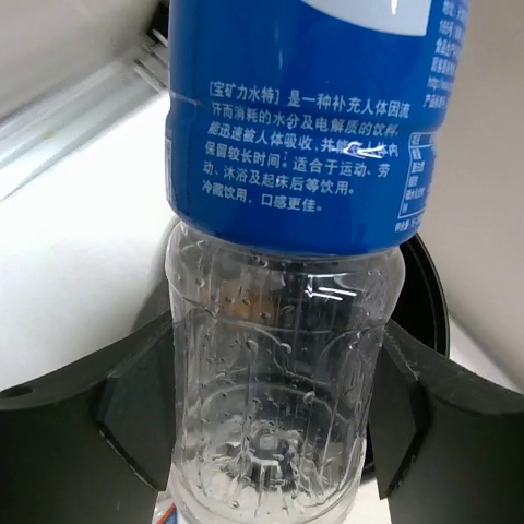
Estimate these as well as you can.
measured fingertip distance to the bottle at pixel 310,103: 9 centimeters
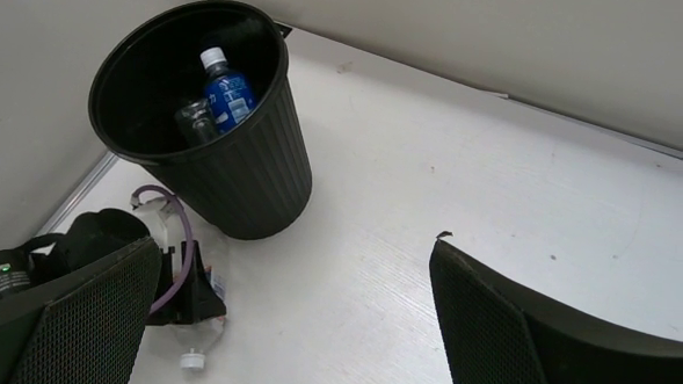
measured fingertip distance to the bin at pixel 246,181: 40 centimeters
